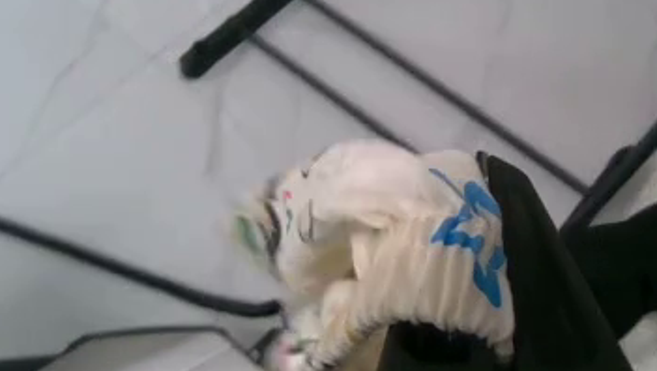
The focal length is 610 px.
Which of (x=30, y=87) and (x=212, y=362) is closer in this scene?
(x=212, y=362)

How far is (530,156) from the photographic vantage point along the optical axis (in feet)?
3.48

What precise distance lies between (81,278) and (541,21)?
0.96 metres

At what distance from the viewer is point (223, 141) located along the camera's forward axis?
109.3 centimetres

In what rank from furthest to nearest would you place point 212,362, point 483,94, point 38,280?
point 483,94, point 38,280, point 212,362

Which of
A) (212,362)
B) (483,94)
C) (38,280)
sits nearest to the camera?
(212,362)

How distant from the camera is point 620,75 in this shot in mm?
1127

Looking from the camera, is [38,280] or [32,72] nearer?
[38,280]

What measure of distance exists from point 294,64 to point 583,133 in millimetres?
557

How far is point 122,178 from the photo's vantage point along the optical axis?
1.06 meters

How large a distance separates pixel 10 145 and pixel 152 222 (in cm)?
27.7

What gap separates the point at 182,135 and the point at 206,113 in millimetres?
59

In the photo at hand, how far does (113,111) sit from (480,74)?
0.67 metres

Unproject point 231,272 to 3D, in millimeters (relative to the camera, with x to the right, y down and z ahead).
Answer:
(-148, 137, 987)

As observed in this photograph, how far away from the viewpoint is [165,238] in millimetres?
1012

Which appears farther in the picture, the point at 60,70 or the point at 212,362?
the point at 60,70

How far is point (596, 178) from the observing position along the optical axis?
1.04 metres

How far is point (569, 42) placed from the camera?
1.16 metres

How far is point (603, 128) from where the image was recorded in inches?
42.65

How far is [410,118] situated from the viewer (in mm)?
1106

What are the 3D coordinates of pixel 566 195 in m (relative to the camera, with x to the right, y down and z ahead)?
(0.424, 0.018, 1.028)

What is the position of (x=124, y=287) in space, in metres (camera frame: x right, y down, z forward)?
(-0.305, 0.156, 0.979)

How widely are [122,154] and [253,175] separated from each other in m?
0.22
